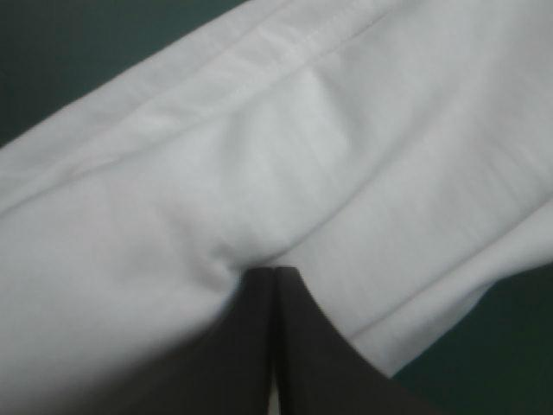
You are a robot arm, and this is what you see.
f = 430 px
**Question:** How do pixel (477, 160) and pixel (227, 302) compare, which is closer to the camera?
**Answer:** Pixel (227, 302) is closer to the camera.

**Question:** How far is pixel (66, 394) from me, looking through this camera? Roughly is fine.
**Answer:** About 11 centimeters.

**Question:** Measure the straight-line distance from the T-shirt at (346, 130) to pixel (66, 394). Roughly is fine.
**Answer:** Approximately 10 centimeters.

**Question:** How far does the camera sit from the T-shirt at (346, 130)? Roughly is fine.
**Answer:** Estimated at 12 centimeters.

